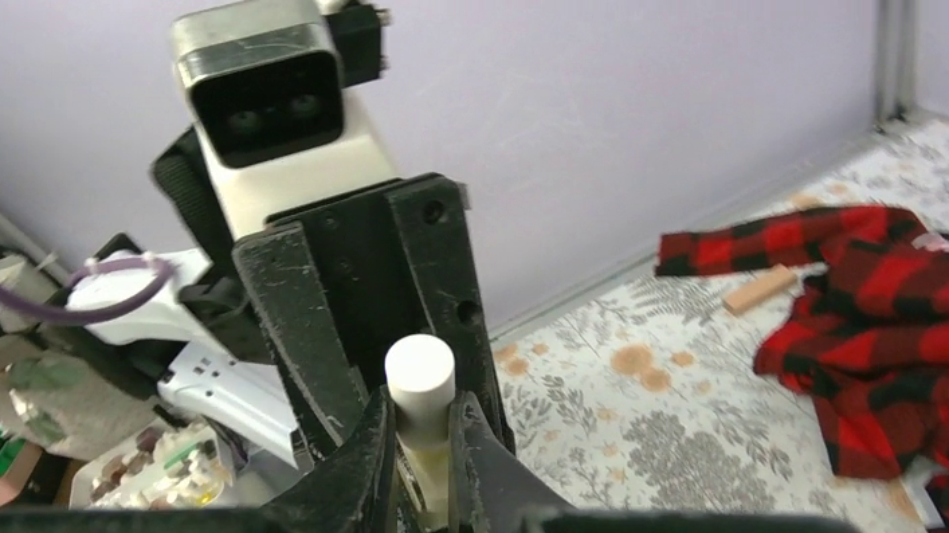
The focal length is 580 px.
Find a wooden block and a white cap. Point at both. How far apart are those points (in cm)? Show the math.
Wooden block: at (755, 292), depth ~ 63.8 cm
White cap: at (419, 356), depth ~ 13.1 cm
Offset across the image ~ 36.8 cm
Depth offset = 63.8 - 13.1 = 50.7 cm
Straight-line distance = sqrt(offset across the image**2 + depth offset**2) = sqrt(36.8**2 + 50.7**2) = 62.6 cm
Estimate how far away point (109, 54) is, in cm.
56.9
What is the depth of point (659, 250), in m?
0.743
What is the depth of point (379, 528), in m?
0.083
